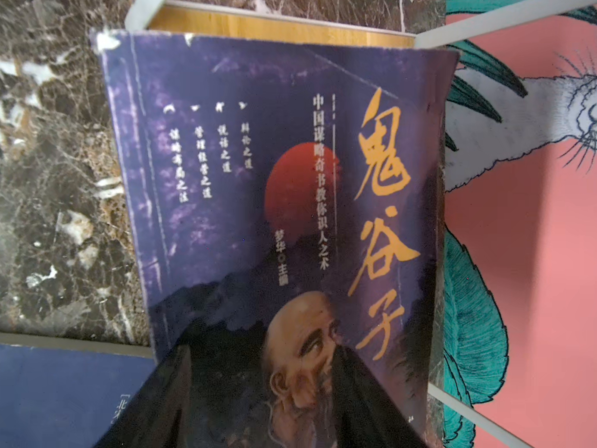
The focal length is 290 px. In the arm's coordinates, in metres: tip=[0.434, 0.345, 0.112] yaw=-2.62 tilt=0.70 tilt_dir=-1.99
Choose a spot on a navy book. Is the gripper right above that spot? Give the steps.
Navy book: pixel (281, 145)
Spot straight below the gripper: (234, 344)
Gap right in the image ~ 0.017 m
Gap up in the image ~ 0.068 m
Image right, in the arm's axes = (cos(yaw), sin(yaw)) = (cos(-2.62), sin(-2.62)) = (-0.867, -0.498)
Image up, in the arm's axes = (-sin(yaw), cos(yaw)) = (0.498, -0.867)
Move = gap right * image right + gap up * image up = 0.017 * (-0.867, -0.498) + 0.068 * (0.498, -0.867) = (0.019, -0.067) m
New position = tip + move = (0.434, 0.345) + (0.019, -0.067) = (0.453, 0.278) m
Length of the move = sqrt(0.019**2 + (-0.067)**2) = 0.070 m
Lined up (within 0.02 m)? 0.070 >= 0.02, so no
